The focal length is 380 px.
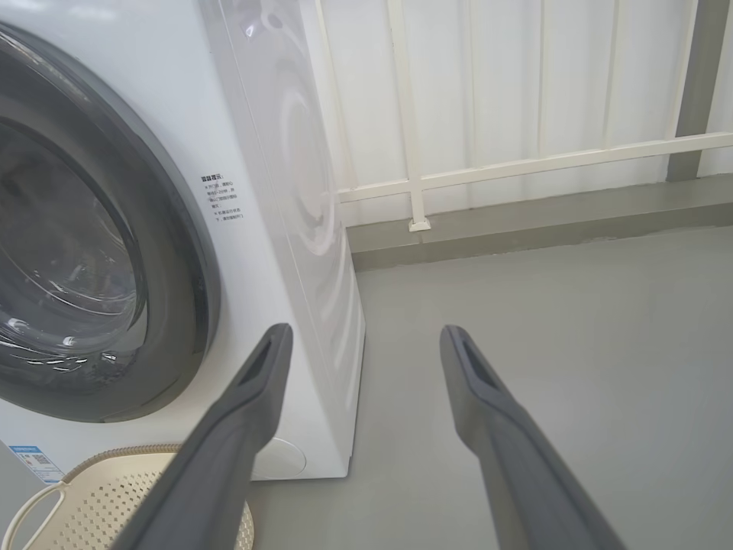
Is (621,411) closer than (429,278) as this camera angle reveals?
Yes

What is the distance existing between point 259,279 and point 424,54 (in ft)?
3.671

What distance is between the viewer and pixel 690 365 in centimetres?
70.2

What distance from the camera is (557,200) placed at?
4.626ft

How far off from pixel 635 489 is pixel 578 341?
0.356 meters

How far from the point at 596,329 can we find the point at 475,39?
941 mm

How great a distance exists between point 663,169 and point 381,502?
4.950 feet

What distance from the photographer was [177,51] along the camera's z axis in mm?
327

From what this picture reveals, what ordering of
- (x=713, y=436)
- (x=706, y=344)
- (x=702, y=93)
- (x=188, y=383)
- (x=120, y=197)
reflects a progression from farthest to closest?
1. (x=702, y=93)
2. (x=706, y=344)
3. (x=713, y=436)
4. (x=188, y=383)
5. (x=120, y=197)

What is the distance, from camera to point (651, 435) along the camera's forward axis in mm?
590

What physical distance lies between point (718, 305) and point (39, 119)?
123.5 centimetres

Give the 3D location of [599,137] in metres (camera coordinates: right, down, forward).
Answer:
(0.773, -0.457, 1.292)

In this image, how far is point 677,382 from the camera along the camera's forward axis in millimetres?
675

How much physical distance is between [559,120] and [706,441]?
3.460 ft

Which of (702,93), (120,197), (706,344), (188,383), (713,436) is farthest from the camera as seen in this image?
(702,93)

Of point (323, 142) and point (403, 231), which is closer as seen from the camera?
point (323, 142)

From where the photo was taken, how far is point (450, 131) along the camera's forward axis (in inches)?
52.24

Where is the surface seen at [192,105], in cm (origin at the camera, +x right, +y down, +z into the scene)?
(-16.0, -15.5, 34.5)

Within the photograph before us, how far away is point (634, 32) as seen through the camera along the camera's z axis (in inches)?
45.31

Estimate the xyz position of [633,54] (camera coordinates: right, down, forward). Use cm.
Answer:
(80.6, -66.8, 117.5)

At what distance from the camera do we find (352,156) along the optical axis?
1378 mm

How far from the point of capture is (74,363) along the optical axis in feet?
1.572

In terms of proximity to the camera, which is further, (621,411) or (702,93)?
(702,93)
